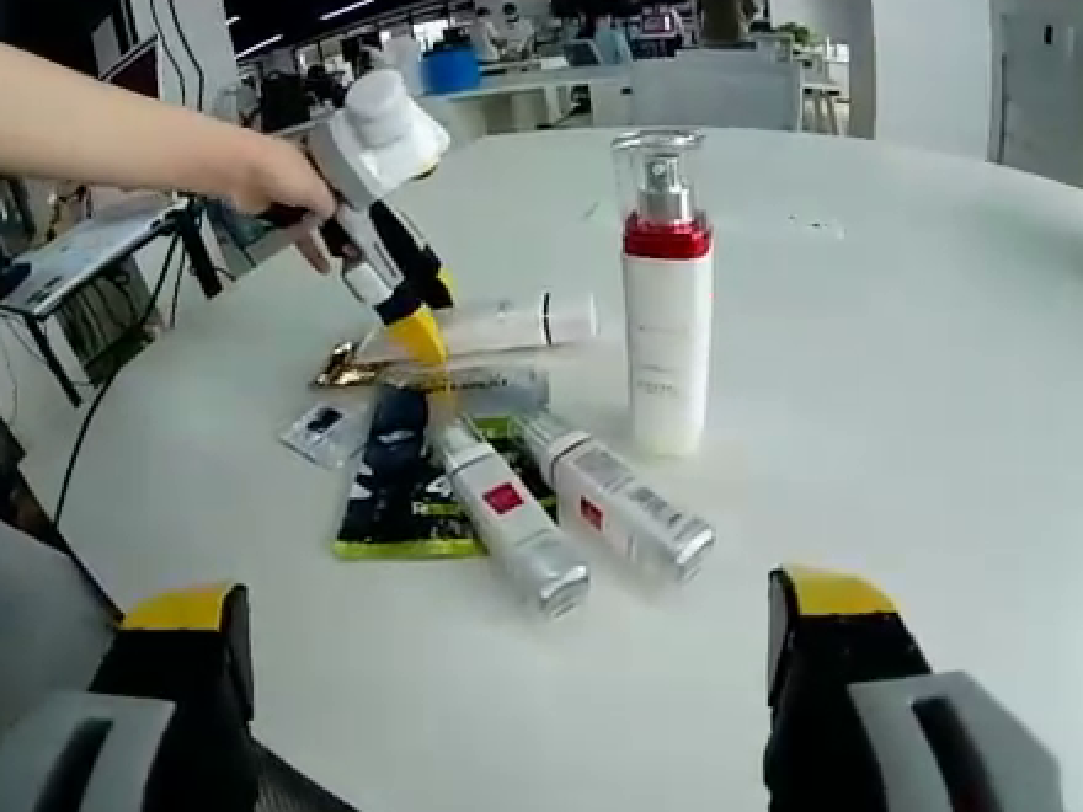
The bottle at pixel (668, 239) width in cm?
3.7 cm
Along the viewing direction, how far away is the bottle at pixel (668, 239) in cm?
20.3 cm
